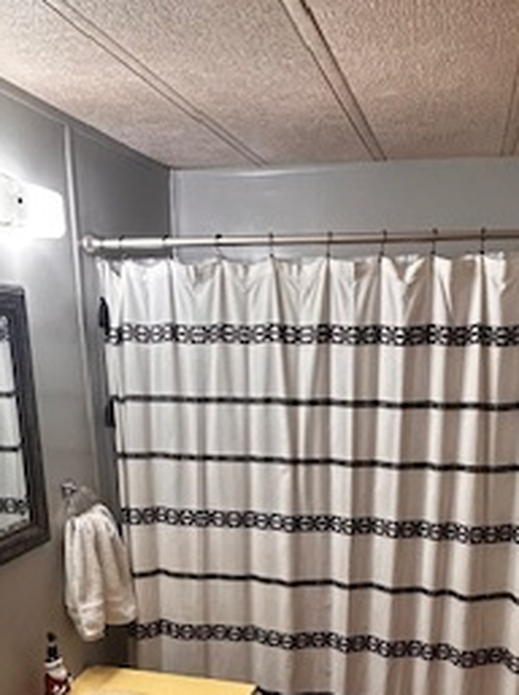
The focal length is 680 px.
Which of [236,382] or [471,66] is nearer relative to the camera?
[471,66]

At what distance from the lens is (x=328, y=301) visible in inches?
78.0

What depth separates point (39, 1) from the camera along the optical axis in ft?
4.63

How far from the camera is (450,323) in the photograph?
6.14ft

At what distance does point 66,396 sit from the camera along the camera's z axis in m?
2.00

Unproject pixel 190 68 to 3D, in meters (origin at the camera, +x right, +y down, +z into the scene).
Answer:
(-0.13, -0.55, 1.69)

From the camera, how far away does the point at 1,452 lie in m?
1.71

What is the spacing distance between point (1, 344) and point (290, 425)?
780 mm

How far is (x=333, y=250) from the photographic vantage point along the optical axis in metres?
2.48

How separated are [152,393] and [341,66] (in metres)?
0.99

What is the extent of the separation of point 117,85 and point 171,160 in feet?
2.46

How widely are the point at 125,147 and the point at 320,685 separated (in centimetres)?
178

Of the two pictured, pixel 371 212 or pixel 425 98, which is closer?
pixel 425 98

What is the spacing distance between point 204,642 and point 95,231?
4.25 feet

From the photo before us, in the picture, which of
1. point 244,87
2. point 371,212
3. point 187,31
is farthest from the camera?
point 371,212

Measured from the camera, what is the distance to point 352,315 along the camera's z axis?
1950mm

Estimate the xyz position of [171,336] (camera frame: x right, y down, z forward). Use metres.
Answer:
(-0.25, 0.00, 2.11)

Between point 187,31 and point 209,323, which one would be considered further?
point 209,323

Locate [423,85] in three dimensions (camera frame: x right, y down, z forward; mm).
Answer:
(381, -550, 1743)

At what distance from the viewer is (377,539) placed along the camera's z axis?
1923 mm

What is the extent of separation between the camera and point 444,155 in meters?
2.40

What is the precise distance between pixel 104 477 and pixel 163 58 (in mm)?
1143

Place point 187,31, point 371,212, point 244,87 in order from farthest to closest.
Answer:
point 371,212 > point 244,87 > point 187,31
